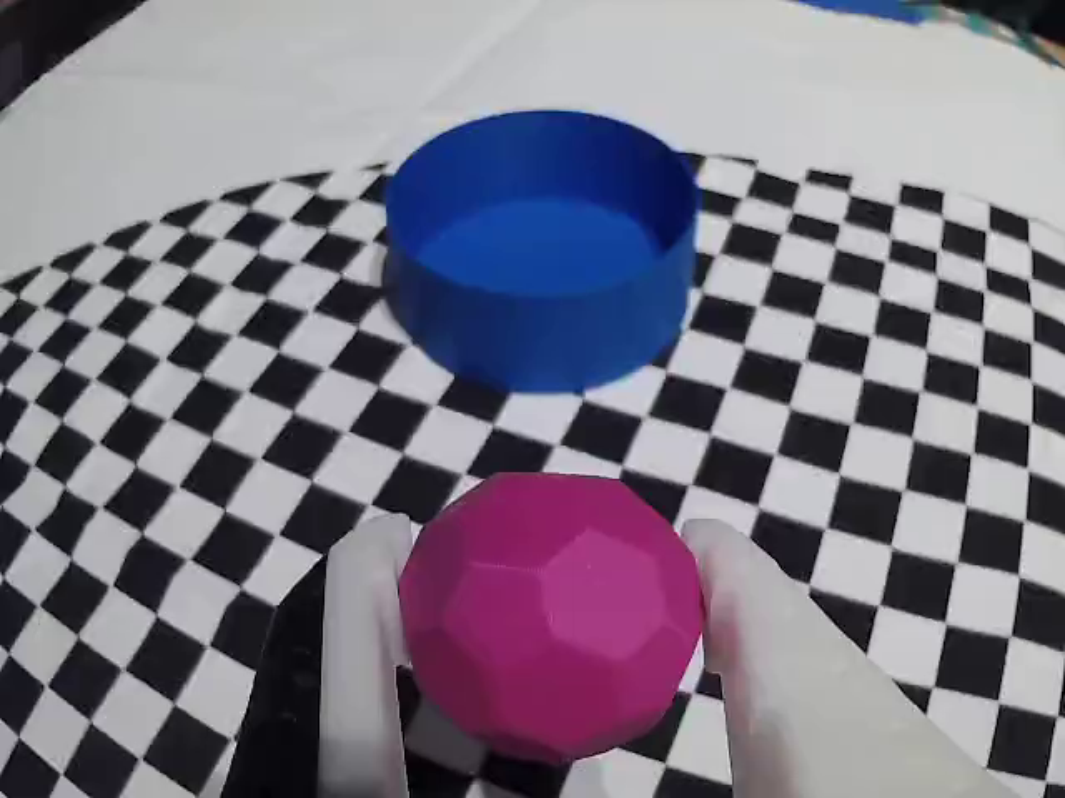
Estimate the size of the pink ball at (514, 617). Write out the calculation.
Physical size ~ 3.6 cm
Edges: (403, 617), (703, 617)
Size in the image = 703 - 403 = 300 px
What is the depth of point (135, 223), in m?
0.34
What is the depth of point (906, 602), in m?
0.23
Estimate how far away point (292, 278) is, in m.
0.31
